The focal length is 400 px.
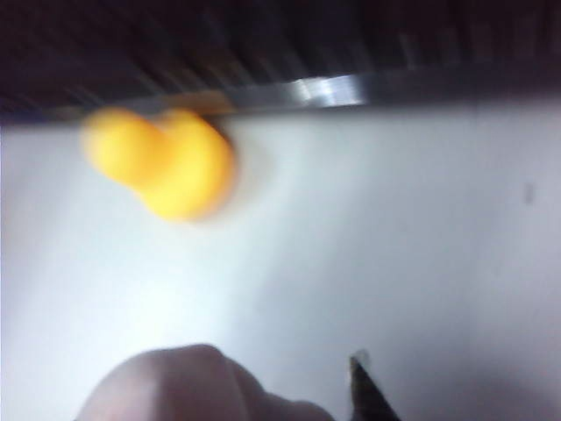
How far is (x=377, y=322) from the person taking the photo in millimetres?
132

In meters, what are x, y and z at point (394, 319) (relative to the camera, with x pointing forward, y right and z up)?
(0.130, 0.035, -0.036)

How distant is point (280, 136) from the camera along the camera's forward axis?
171 millimetres

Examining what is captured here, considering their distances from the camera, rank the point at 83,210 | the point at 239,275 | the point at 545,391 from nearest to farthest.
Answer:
the point at 545,391 < the point at 239,275 < the point at 83,210

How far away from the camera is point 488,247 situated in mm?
123

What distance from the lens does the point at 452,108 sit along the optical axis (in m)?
0.140

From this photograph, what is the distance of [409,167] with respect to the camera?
0.141 m

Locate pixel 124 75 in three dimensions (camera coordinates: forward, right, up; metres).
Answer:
(0.170, -0.069, 0.057)

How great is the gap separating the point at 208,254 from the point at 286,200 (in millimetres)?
42

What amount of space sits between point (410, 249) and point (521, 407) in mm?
53

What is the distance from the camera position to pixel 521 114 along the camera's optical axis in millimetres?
129

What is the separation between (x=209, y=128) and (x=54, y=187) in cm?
12.6

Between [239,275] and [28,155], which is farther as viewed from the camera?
[28,155]

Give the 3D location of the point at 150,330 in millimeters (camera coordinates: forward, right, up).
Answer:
(175, -59, -53)

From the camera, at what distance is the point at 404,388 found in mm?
124

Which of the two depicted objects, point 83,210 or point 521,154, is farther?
point 83,210

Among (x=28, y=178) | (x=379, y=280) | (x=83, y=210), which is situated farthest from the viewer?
(x=28, y=178)

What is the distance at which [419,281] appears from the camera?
0.427 ft

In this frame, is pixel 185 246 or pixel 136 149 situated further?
pixel 185 246

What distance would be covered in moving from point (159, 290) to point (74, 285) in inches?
2.30

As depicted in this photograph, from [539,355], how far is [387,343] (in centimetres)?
4.2

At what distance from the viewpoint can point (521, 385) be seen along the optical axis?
0.364 feet

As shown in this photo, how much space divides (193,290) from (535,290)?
0.409ft
